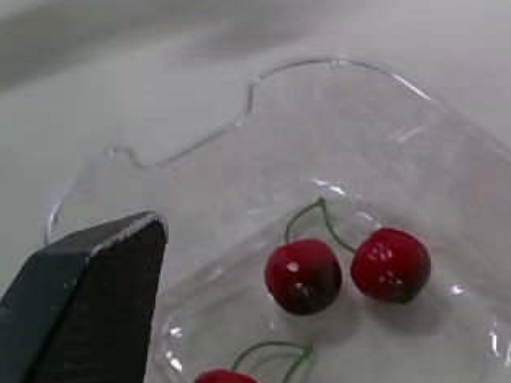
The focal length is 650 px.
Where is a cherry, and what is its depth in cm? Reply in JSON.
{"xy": [393, 261], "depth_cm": 25.3}
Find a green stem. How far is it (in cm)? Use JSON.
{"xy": [320, 203], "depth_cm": 30.3}
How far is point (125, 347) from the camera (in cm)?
8.1
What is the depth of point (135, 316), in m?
0.086
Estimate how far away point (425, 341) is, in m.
0.258
